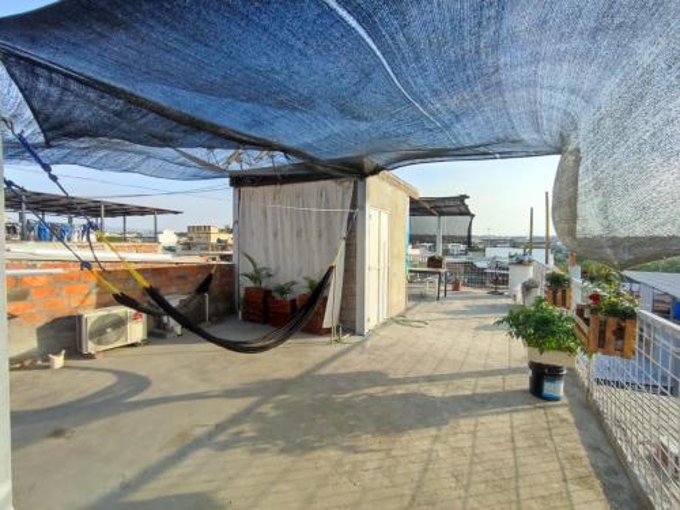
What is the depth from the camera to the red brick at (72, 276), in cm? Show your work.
Edges: (53, 277), (87, 279)
True span across the line of sight ≈ 35.3 cm
Apparent span = √((87 − 53)² + (279 − 277)²) = 34 px
Focal length ≈ 350 px
Distance from the camera = focal length × true span / apparent span = 350 × 35.3 / 34 = 363.4 cm
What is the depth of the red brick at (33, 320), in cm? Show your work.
Edges: (19, 317), (52, 317)
True span across the line of sight ≈ 32.6 cm
Apparent span = 52 − 19 = 33 px
Distance from the camera = focal length × true span / apparent span = 350 × 32.6 / 33 = 345.8 cm
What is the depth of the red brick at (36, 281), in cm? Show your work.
Edges: (20, 281), (48, 280)
True span across the line of sight ≈ 27.1 cm
Apparent span = √((48 − 20)² + (281 − 280)²) = 28 px
Distance from the camera = focal length × true span / apparent span = 350 × 27.1 / 28 = 338.8 cm
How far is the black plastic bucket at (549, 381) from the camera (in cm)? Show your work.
Edges: (547, 364), (547, 400)
True span across the line of sight ≈ 28.3 cm
Apparent span = 400 − 364 = 36 px
Distance from the camera = focal length × true span / apparent span = 350 × 28.3 / 36 = 275.1 cm
